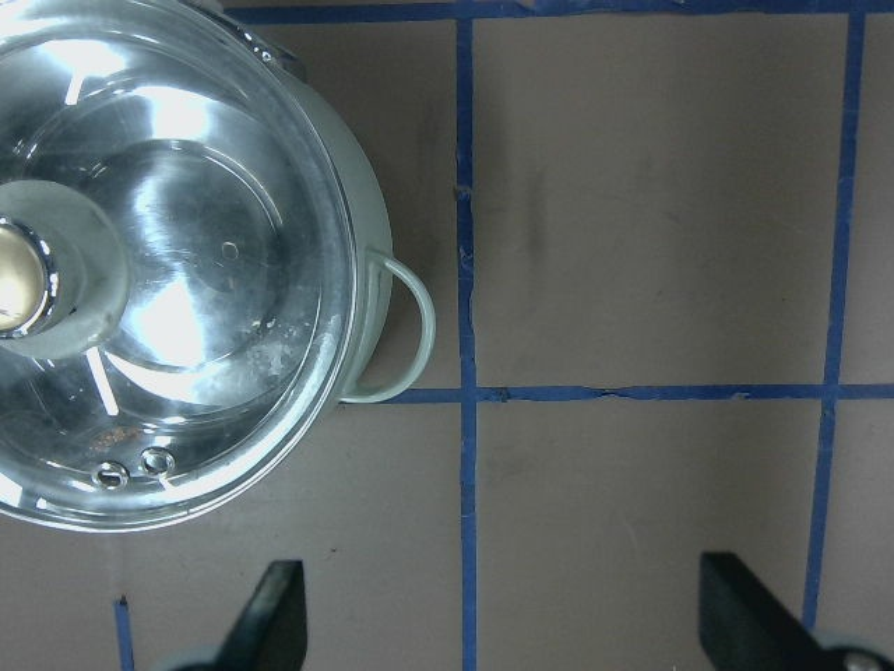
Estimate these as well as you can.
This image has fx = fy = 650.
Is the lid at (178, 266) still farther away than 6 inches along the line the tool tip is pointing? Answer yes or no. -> yes
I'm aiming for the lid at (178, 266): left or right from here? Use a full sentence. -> Horizontally, the lid at (178, 266) is offset from the gripper to the left.
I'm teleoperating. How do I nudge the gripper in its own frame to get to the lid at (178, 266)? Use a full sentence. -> Move the gripper 6.3 inches to the left, 3.0 inches up and 7.7 inches forward.
